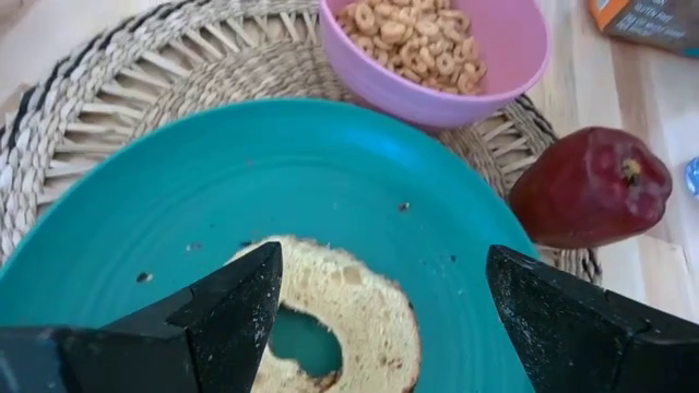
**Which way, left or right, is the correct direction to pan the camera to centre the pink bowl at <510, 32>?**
right

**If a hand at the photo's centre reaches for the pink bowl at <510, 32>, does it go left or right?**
right

